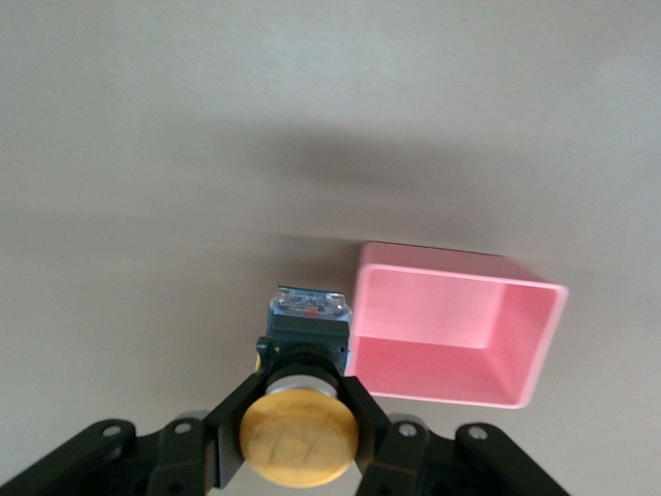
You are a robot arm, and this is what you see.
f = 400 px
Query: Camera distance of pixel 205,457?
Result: Roughly 9.9 centimeters.
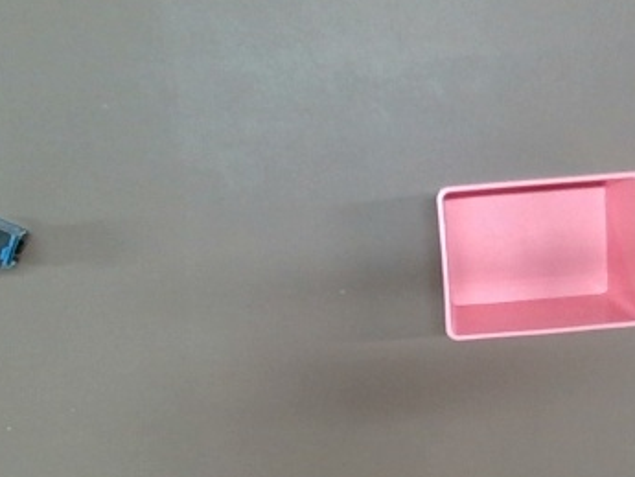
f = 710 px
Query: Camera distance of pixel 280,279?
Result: Roughly 57.7 centimeters.
